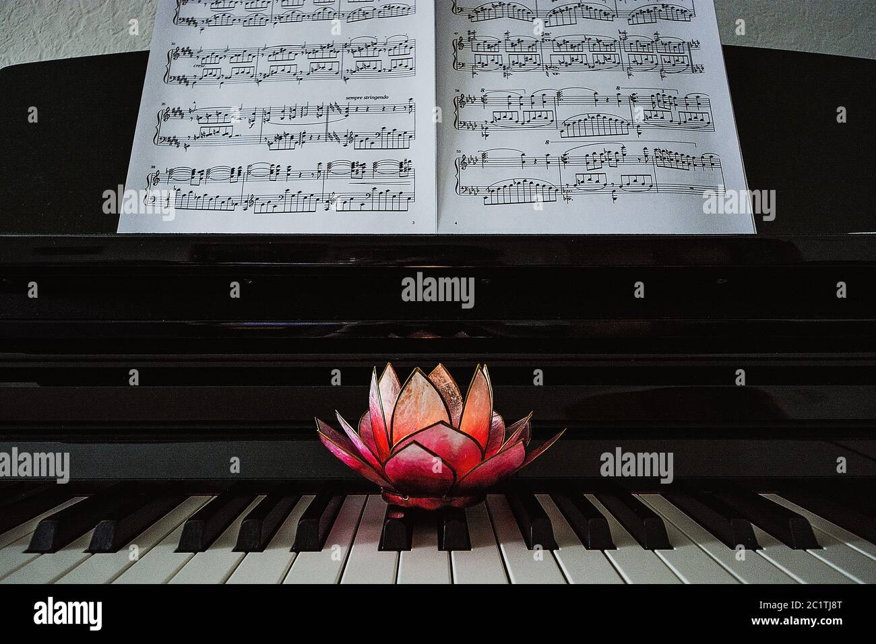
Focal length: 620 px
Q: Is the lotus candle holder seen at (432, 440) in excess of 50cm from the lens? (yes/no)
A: no
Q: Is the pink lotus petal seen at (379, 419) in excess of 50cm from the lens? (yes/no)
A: no
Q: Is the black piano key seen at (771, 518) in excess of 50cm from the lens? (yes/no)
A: no
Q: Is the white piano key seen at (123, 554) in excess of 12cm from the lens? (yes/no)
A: yes
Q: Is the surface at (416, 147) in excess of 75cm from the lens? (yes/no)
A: no
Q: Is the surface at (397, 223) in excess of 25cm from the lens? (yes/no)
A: yes
